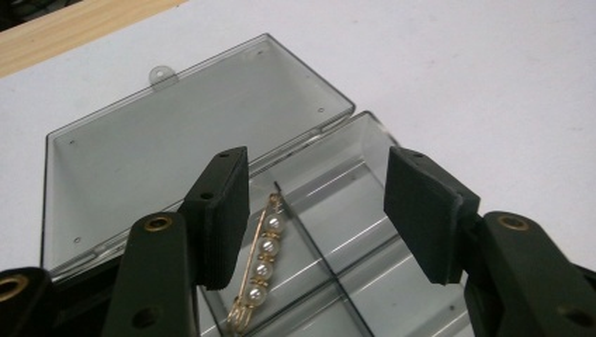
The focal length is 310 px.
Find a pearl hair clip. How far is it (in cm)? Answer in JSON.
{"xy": [250, 296], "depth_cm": 16.5}
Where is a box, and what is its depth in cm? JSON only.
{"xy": [250, 100], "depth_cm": 22.3}
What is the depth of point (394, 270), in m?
0.172
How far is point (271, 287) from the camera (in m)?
0.171
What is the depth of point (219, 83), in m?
0.234
